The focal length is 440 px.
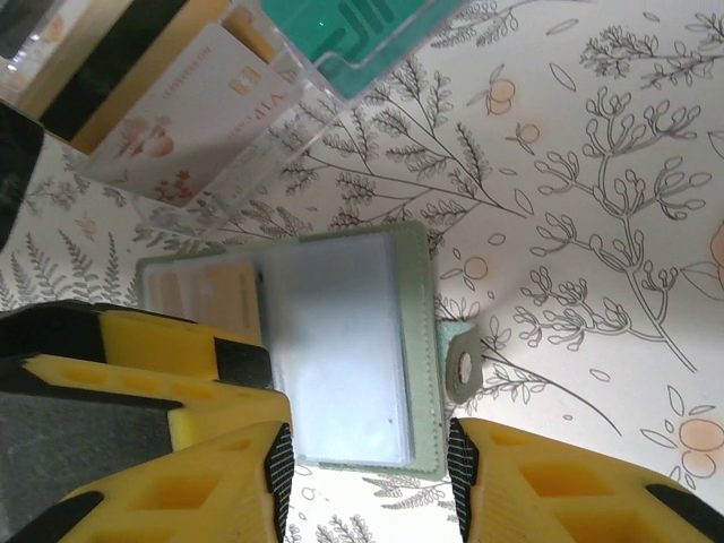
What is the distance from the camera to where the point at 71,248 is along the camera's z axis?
0.856ft

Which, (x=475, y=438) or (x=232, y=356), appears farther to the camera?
(x=232, y=356)

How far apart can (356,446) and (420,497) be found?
3.3 cm

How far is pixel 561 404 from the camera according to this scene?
164 millimetres

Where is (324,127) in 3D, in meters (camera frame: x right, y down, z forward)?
(-0.019, -0.065, 0.199)

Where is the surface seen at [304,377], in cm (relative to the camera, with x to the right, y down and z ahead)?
(-2.7, 4.8, 19.9)

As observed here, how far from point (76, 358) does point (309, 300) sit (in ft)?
0.299

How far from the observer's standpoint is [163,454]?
8.9cm

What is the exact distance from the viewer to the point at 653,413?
0.502ft

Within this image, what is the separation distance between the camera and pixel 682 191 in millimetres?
149

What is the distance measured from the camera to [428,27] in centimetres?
17.8

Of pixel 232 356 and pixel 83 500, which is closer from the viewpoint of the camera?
pixel 83 500

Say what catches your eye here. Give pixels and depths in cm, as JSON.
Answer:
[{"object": "tan card", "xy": [209, 296], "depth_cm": 20.9}]

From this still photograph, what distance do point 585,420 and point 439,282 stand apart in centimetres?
7.4

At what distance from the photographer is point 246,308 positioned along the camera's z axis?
20.1 centimetres

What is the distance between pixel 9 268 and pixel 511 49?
1.050ft

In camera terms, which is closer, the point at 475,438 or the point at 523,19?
the point at 475,438

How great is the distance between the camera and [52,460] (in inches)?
3.25
